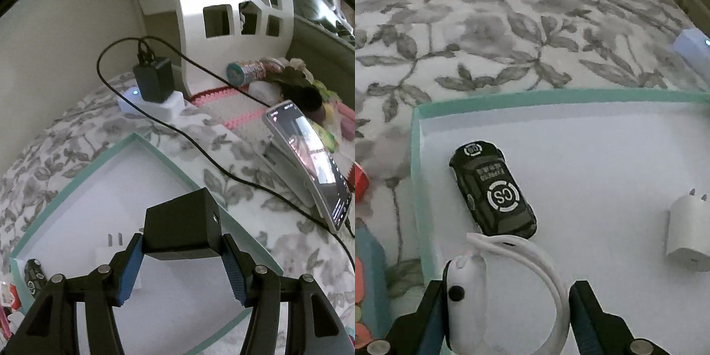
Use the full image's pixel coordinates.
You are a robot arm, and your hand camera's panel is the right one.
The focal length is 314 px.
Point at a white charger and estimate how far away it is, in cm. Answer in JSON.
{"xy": [694, 236], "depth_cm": 17.9}
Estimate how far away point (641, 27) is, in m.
0.326
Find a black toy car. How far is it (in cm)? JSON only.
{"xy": [492, 189], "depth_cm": 17.5}
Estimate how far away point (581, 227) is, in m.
0.203
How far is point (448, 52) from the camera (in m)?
0.260
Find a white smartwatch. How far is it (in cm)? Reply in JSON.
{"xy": [512, 307], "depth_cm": 17.8}
